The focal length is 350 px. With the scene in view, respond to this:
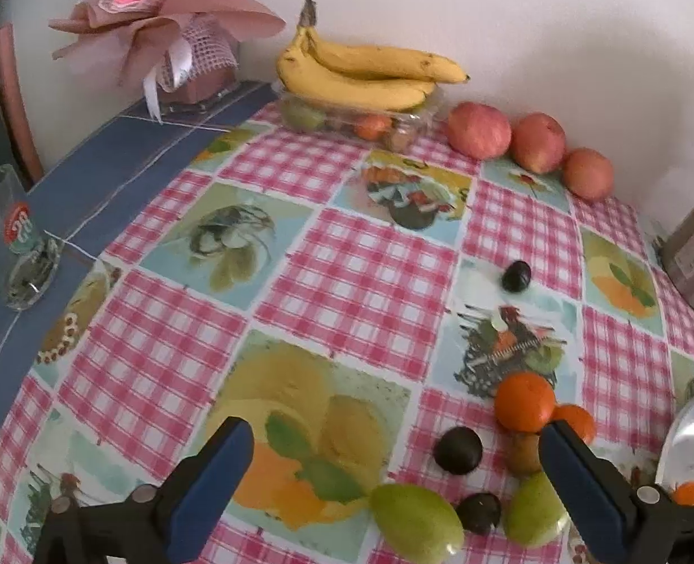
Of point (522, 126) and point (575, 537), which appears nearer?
point (575, 537)

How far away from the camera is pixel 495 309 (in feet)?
0.821

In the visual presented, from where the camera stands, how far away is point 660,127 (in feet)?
0.947

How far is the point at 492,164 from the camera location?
15.07 inches

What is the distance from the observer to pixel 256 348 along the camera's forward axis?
219 millimetres

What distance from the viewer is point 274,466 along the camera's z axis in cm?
17.5

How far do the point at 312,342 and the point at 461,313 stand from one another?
11.0cm

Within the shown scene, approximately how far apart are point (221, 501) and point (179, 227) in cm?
25.8

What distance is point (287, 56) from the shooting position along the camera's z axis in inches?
12.91

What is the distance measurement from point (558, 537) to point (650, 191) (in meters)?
0.488

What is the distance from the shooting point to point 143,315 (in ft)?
0.749

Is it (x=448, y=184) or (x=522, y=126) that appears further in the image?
(x=522, y=126)

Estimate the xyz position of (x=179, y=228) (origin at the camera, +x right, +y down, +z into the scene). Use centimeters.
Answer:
(-15.0, -5.0, 28.2)

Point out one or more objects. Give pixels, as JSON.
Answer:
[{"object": "pink bouquet", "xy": [174, 6]}, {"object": "glass mug", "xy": [4, 237]}]

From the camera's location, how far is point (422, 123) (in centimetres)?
34.0

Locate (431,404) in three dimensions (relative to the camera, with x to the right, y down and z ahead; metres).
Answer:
(0.052, 0.077, 0.203)

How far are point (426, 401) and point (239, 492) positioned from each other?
0.128 meters

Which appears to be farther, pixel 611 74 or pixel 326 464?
pixel 611 74
